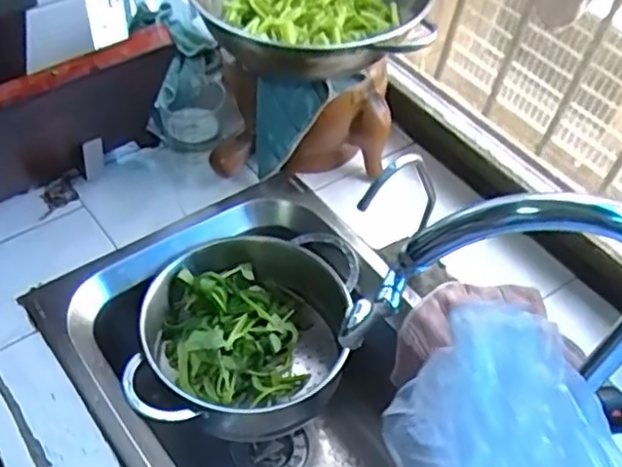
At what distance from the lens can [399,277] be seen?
0.492 metres

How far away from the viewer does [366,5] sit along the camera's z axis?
858 mm

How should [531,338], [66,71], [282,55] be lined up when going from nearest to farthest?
1. [531,338]
2. [66,71]
3. [282,55]

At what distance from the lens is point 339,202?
3.038ft

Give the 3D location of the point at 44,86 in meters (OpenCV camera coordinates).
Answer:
(-0.259, -0.138, 0.641)

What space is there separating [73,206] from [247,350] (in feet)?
0.989

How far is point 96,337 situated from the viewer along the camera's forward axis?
2.428 ft

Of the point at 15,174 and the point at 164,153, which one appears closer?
the point at 15,174

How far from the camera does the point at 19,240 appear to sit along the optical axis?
81.1cm

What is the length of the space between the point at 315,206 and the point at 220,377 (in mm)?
262

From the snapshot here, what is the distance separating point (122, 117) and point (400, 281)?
49.2 centimetres

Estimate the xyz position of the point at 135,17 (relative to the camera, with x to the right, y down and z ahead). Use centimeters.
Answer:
(-24.7, -29.0, 94.4)

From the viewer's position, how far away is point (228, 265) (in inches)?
33.48

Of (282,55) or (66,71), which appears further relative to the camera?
(282,55)

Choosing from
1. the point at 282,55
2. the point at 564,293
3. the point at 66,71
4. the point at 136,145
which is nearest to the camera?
the point at 66,71

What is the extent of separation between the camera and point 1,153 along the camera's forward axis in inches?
28.45

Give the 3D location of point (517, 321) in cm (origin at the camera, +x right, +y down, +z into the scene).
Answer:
(6.9, 3.1, 23.0)

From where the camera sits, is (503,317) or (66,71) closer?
(503,317)

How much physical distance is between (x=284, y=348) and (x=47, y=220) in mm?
347

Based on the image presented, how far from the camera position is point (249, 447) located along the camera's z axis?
0.755m

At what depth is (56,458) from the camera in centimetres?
63.2

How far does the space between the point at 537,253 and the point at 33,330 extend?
612 millimetres

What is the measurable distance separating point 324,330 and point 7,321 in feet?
1.313
